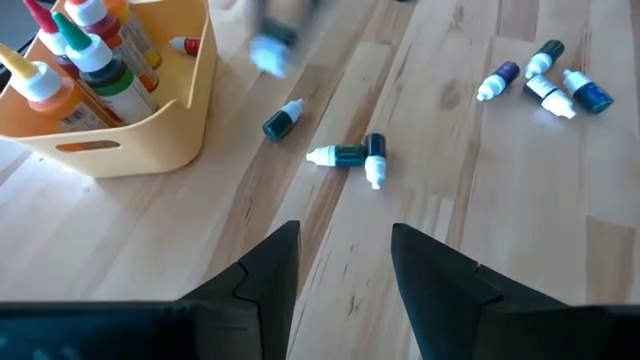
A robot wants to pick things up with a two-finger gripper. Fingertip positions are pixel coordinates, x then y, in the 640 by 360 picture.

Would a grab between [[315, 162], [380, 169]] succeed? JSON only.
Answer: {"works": false, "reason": "too_narrow"}

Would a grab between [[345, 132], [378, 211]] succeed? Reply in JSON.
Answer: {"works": true}

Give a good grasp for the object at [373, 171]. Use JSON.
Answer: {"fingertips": [[346, 182], [371, 128]]}

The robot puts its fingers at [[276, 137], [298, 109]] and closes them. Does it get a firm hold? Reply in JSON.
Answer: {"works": false, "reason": "too_narrow"}

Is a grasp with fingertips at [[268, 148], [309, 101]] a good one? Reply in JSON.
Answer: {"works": true}

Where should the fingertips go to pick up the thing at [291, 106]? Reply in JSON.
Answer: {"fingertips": [[265, 112], [308, 136]]}

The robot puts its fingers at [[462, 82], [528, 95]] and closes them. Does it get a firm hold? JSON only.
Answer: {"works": false, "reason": "blocked"}

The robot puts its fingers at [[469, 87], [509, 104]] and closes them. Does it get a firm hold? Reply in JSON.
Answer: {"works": true}

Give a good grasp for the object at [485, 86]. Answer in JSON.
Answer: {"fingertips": [[477, 77], [513, 99]]}

